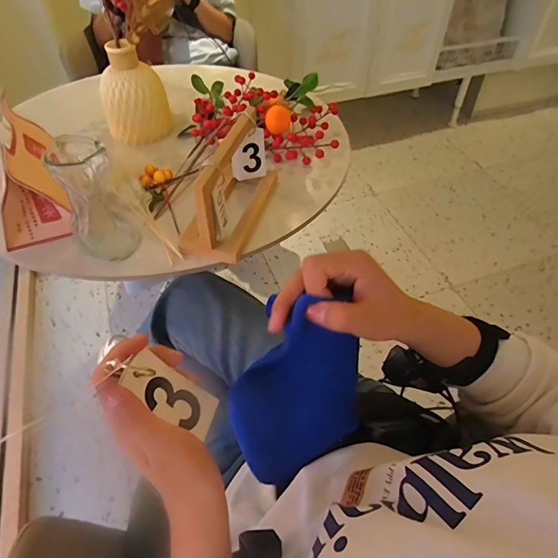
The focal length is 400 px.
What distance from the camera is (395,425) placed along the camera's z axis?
1.225ft

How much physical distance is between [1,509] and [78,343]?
499mm

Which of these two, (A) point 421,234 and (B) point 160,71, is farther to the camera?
(A) point 421,234

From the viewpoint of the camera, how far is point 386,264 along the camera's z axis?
146.5 centimetres

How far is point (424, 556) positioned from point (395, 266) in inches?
51.84

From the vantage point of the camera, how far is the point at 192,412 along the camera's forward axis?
285mm

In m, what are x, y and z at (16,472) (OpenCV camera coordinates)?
(-0.671, 0.495, 0.998)

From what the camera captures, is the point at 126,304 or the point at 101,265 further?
the point at 126,304

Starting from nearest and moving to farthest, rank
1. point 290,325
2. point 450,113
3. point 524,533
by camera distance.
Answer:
point 524,533 < point 290,325 < point 450,113

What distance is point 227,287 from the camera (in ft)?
2.068

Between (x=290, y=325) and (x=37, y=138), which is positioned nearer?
(x=290, y=325)

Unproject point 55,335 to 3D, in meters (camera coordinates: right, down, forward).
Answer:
(-0.737, 0.189, 1.312)

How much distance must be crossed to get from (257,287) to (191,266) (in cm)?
93.1

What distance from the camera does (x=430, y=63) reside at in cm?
192.3

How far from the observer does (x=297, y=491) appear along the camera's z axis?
0.347 m

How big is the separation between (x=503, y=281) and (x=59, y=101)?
1465 millimetres

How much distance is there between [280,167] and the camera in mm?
702

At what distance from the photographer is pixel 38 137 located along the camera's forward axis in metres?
0.630

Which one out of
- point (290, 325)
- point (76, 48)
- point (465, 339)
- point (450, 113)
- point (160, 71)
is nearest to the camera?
point (290, 325)

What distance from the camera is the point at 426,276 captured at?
1436 mm

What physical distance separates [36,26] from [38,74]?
135 millimetres

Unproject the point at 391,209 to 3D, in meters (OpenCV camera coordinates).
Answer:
(0.476, -0.292, 1.704)

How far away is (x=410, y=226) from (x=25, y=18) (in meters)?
1.491
